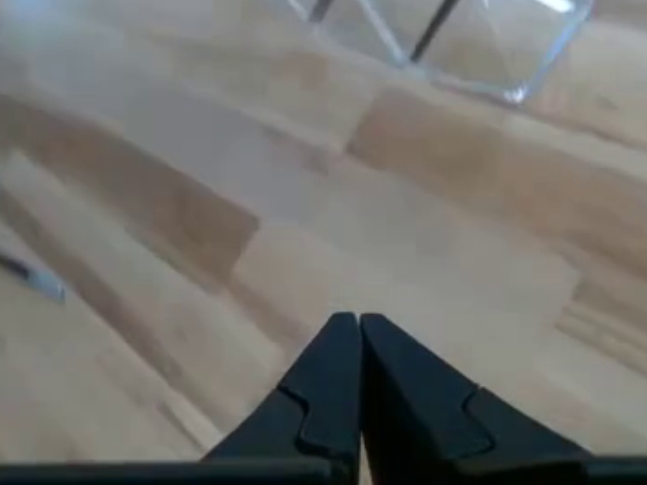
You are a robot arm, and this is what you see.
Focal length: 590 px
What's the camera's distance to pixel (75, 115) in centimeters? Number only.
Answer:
38.5
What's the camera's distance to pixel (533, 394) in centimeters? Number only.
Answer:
20.2
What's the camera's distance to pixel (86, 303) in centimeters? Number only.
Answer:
31.8
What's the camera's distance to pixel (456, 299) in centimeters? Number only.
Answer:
22.5
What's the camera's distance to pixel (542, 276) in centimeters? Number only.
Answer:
21.4
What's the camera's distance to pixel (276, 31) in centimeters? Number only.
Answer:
32.3
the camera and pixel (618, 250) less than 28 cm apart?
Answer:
Yes.
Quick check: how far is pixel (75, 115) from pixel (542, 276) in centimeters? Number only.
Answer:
31.2
